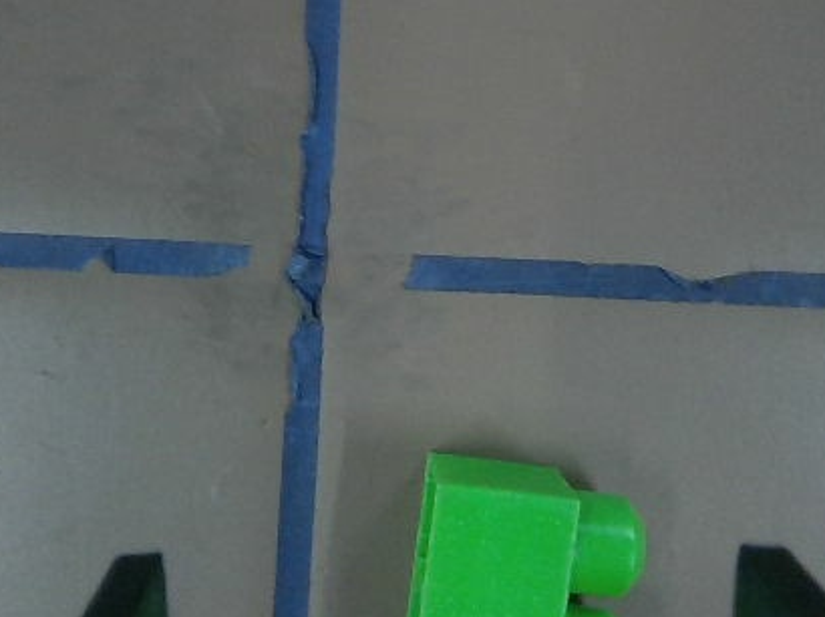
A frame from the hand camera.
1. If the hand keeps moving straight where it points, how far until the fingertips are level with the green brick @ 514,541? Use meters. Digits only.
0.073
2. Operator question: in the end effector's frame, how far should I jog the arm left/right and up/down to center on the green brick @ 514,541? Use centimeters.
right 2.3 and down 2.8
